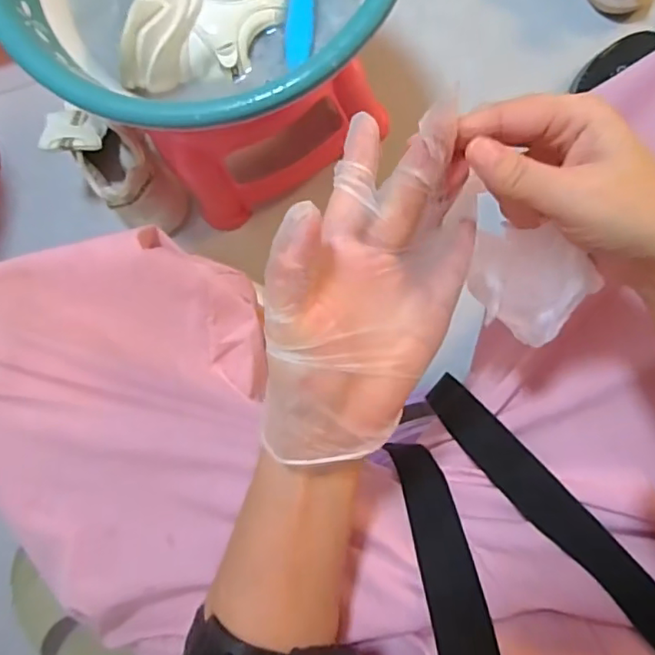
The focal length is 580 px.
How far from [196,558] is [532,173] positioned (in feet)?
0.983

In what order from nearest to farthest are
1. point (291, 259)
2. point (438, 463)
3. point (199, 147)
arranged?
point (291, 259) → point (438, 463) → point (199, 147)

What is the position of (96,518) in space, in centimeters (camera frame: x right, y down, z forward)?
(-14.1, 11.3, 37.6)

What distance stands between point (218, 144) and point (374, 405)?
450 mm

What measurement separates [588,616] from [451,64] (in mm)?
714

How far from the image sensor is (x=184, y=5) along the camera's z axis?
1.565ft

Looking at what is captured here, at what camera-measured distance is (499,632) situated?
321mm

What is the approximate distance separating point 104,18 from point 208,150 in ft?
0.546

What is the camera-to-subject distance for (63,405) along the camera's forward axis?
0.382 meters

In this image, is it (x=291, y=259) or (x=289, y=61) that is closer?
(x=291, y=259)

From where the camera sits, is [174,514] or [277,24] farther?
[277,24]

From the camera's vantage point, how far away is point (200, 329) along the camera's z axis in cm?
48.6

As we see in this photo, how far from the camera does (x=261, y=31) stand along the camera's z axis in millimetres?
503

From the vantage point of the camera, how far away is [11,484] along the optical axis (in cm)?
37.8

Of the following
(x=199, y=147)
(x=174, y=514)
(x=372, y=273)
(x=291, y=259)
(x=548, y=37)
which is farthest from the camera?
(x=548, y=37)

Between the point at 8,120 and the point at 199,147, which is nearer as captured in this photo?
the point at 199,147

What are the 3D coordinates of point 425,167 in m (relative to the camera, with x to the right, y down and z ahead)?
(0.044, -0.073, 0.252)

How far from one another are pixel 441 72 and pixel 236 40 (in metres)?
0.414

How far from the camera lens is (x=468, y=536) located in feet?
1.189

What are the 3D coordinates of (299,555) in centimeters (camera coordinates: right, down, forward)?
(-1.3, 10.7, 29.6)

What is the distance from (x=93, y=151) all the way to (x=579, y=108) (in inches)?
25.22

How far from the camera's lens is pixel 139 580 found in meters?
0.376

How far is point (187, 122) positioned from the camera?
0.428 meters
